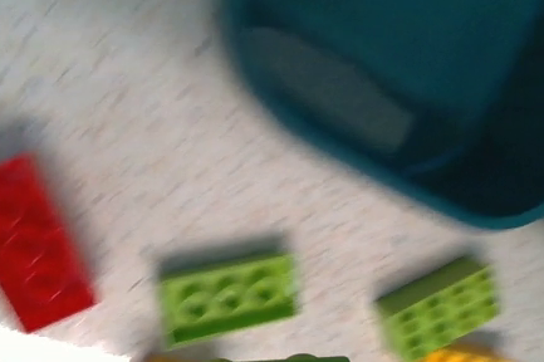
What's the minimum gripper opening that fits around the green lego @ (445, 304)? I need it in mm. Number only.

36

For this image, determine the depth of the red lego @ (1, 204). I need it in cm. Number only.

17.6

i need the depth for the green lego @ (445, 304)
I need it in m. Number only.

0.250

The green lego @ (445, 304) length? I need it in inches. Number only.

2.5

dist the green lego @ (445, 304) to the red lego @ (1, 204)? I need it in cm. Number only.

20.7

